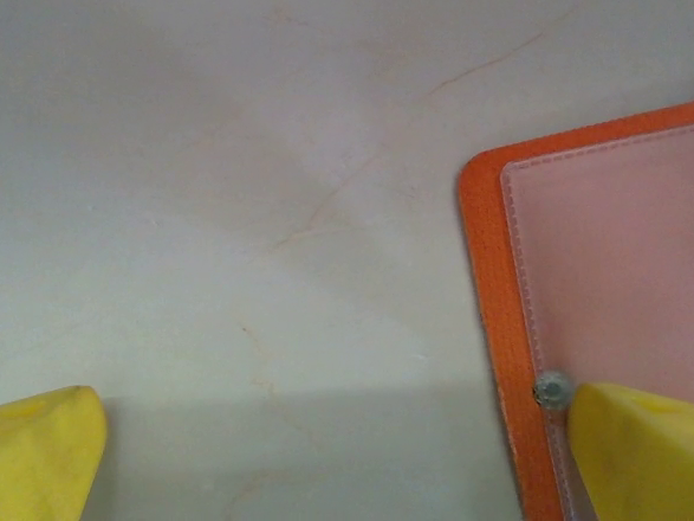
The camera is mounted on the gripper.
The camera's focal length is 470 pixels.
**Question:** Say whether the arm needs to shift left or right to align with the snap.
**Answer:** right

